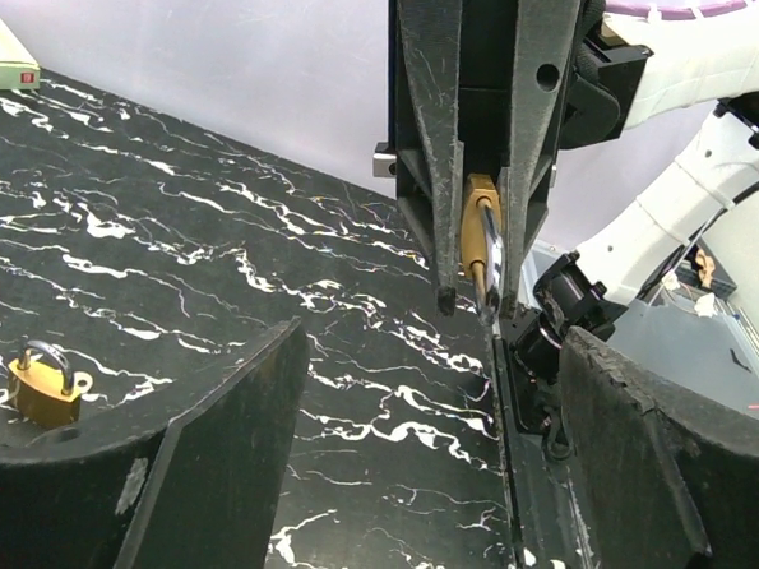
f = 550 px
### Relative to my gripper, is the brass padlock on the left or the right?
left

